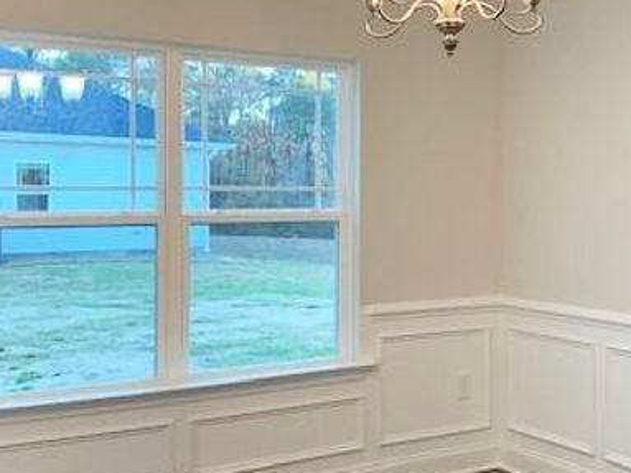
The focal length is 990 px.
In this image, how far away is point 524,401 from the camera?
5098mm

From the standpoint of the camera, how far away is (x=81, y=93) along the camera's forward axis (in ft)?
13.9

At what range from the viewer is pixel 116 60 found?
429 cm

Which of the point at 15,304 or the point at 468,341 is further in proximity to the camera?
the point at 468,341

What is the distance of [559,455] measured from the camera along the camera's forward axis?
16.0 feet

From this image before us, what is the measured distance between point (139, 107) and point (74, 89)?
0.28 meters

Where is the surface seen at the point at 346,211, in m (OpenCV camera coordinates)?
(0.15, -0.12, 4.81)

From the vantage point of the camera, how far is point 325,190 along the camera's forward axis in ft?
15.8

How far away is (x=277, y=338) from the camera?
4.71m

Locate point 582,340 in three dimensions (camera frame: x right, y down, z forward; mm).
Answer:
(1289, 502, 4686)

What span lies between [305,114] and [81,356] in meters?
1.50

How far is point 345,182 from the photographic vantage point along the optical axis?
482 centimetres

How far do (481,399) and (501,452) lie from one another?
0.31m

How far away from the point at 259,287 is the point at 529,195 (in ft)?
4.82

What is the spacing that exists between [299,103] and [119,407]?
161 centimetres

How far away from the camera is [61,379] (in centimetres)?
424

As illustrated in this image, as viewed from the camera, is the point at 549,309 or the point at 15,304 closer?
the point at 15,304

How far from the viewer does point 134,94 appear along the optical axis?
4.32m

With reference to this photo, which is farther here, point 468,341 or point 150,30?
point 468,341

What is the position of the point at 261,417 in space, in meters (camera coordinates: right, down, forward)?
(-0.24, 0.83, 4.58)

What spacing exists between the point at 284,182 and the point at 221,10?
2.76ft
